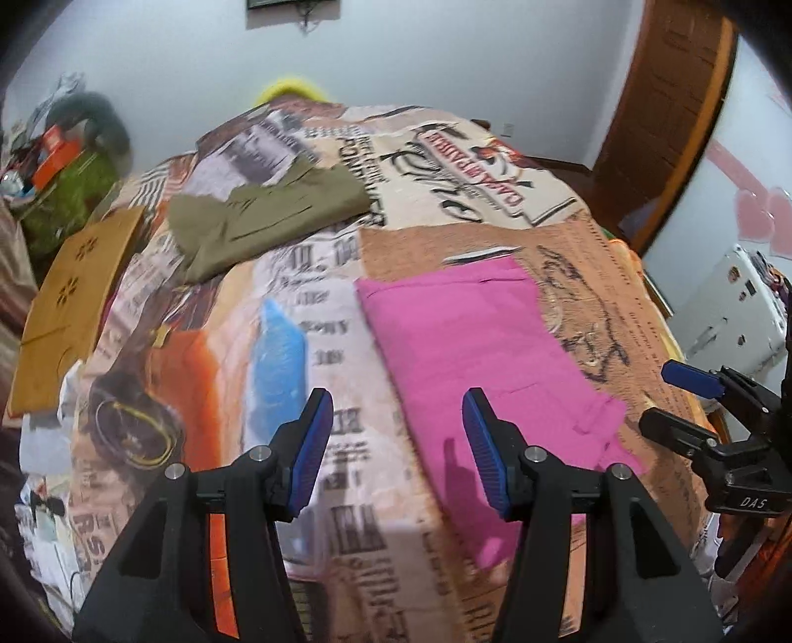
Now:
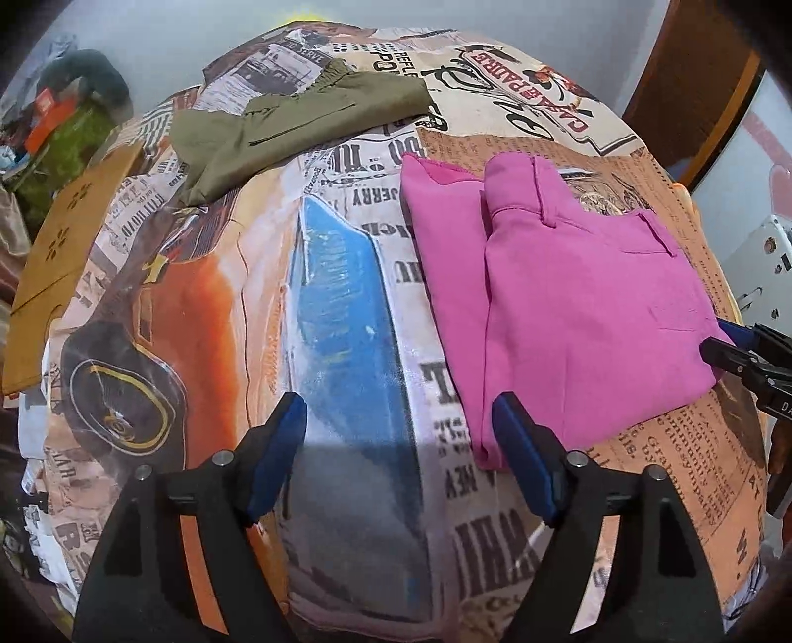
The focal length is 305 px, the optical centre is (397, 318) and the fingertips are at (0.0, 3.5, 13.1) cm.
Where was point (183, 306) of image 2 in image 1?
[182, 367]
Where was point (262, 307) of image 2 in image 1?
[236, 374]
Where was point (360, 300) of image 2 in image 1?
[291, 374]
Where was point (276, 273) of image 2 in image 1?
[245, 352]
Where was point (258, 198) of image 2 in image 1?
[236, 286]
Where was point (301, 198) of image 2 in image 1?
[264, 296]
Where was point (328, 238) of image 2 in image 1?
[277, 331]
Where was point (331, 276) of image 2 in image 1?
[276, 357]
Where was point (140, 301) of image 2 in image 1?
[151, 359]
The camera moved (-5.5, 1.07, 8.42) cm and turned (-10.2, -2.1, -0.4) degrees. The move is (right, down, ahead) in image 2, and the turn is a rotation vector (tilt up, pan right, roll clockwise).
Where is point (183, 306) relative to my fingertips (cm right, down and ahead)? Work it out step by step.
Match in image 1: (182, 367)
Lens distortion: too large to triangulate
Depth by eye: about 17.8 cm
Right of the camera: about -15.3 cm
Down from the camera: about -0.9 cm
Offset = (right, down, depth) - fingertips = (-15.3, -0.9, 17.8) - (0.0, 3.5, 13.1) = (-15.3, -4.4, 4.7) cm
Would closing now pinch that exact spot? no
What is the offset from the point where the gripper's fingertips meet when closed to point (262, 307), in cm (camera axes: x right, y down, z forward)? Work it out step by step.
Match in image 1: (236, 374)
Lens distortion: too large to triangulate
Depth by eye: about 14.8 cm
Right of the camera: about -7.0 cm
Down from the camera: about -0.6 cm
Offset = (right, down, depth) - fingertips = (-7.0, -0.6, 14.8) - (0.0, 3.5, 13.1) = (-7.0, -4.1, 1.7) cm
Would closing now pinch that exact spot? no
